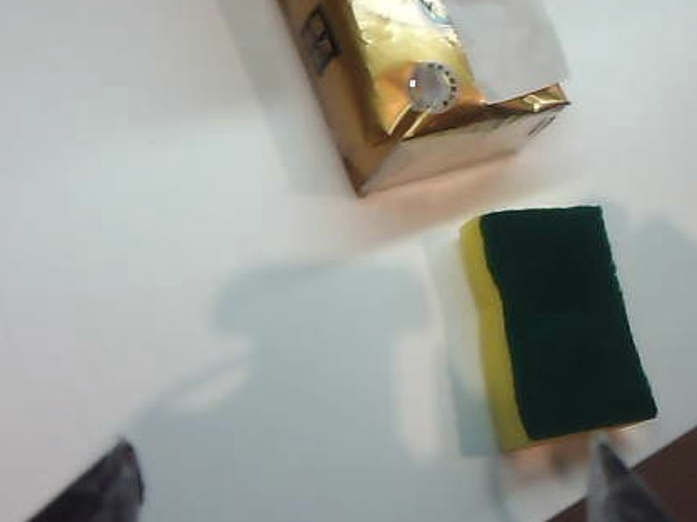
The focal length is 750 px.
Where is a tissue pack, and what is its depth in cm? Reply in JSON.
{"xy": [409, 115], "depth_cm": 32.1}
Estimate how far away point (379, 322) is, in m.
0.340
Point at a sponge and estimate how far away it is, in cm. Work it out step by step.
Pixel: (564, 374)
Endpoints: (529, 211), (578, 431)
Apparent size = sqrt((578 - 529)**2 + (431 - 211)**2) = 225 px
Real size ~ 10.0 cm
Depth = focal length * real size / apparent size = 750 * 10.0 / 225 = 33.3 cm
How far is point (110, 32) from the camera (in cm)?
34.4
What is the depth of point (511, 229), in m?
0.352
